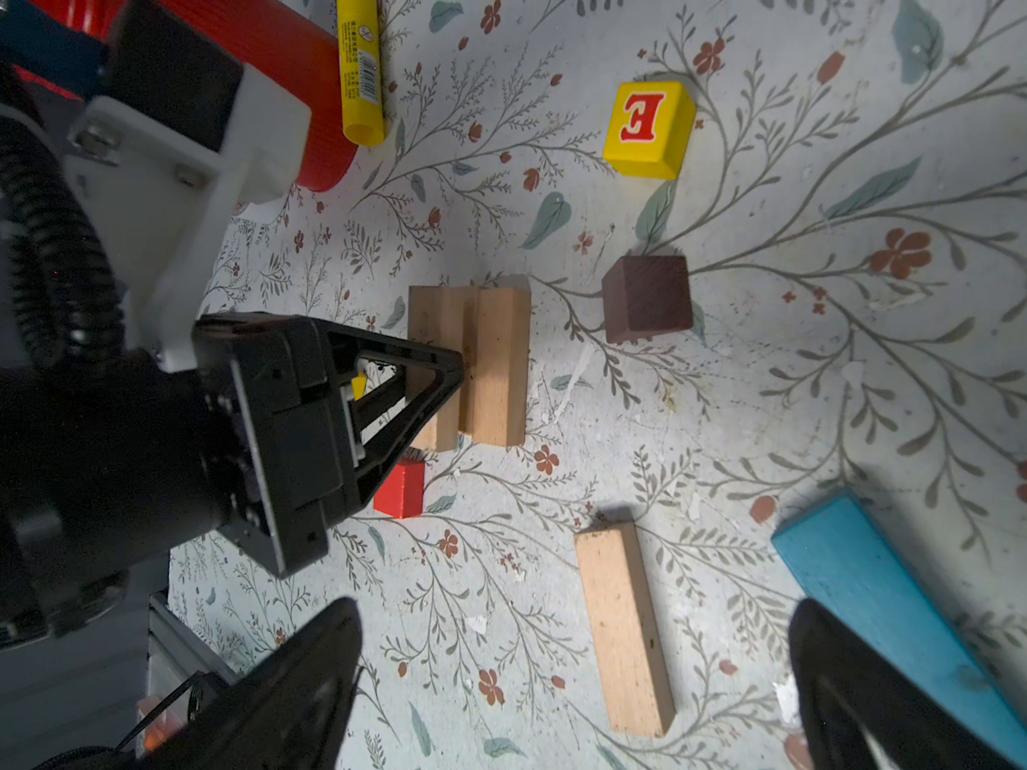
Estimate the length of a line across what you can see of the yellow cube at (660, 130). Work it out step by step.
Physical size: about 3.3 cm
Edge pixels: (611, 119), (688, 137)
Size in pixels = sqrt((688 - 611)^2 + (137 - 119)^2) = 79 px
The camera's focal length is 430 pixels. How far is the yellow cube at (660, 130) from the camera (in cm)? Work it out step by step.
Distance from the camera = focal length * physical size / size in pixels = 430 * 3.3 / 79 = 18.0 cm
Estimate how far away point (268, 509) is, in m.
0.119
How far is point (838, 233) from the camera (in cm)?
15.2
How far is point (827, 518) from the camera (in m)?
0.139
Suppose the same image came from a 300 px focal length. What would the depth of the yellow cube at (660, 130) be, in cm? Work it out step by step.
Distance from the camera = focal length * physical size / size in pixels = 300 * 3.3 / 79 = 12.5 cm
